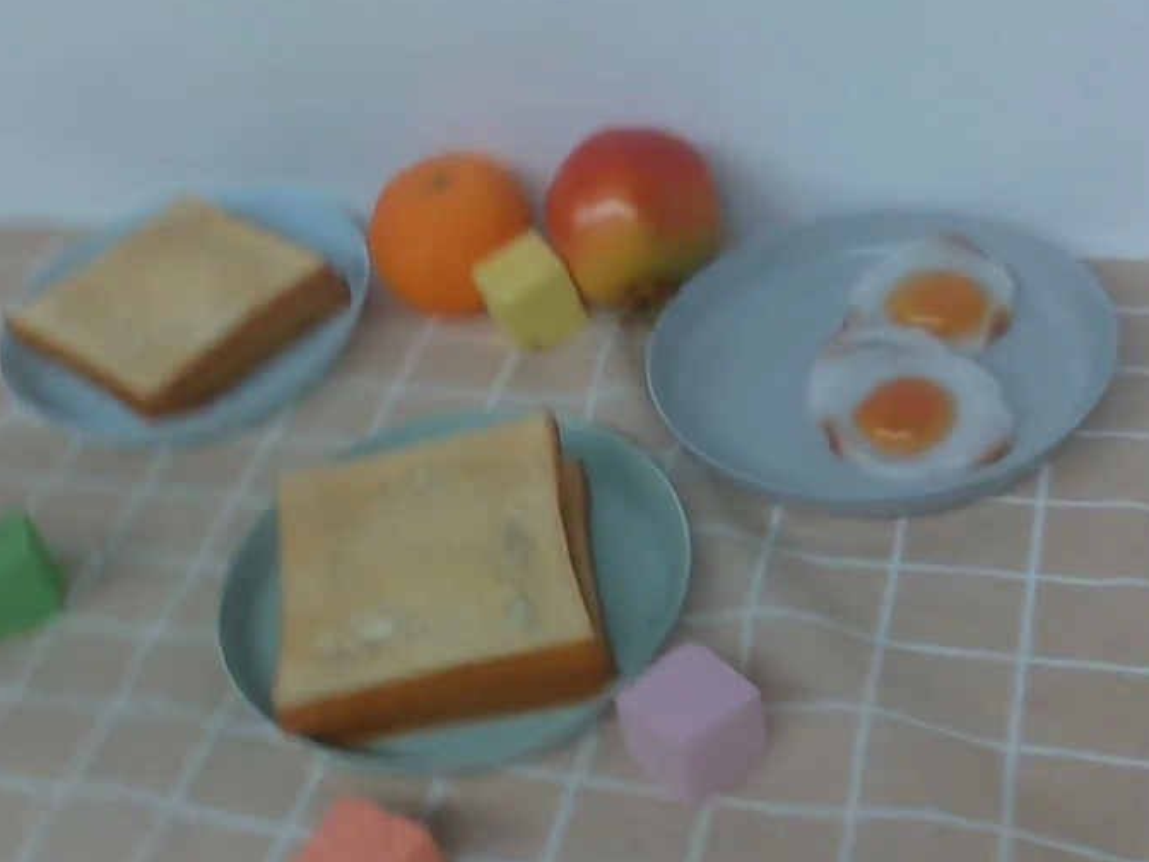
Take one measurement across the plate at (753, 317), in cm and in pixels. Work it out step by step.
Physical size ≈ 18.6 cm
Opposite edges: (647, 363), (1115, 363)
Apparent size = 1115 − 647 = 468 px
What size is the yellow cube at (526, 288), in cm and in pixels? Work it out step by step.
Physical size ≈ 4.9 cm
Opposite edges: (504, 248), (557, 344)
Apparent size = √((557 − 504)² + (344 − 248)²) = 110 px
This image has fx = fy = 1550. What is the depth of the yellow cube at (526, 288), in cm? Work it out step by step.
Distance from the camera = focal length × physical size ÷ apparent size = 1550 × 4.9 ÷ 110 = 69.0 cm
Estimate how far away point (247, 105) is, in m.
0.768
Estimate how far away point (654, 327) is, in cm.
69.6
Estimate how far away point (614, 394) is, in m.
0.675
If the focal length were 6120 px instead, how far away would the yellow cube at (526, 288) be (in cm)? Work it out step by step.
Distance from the camera = focal length × physical size ÷ apparent size = 6120 × 4.9 ÷ 110 = 272.6 cm
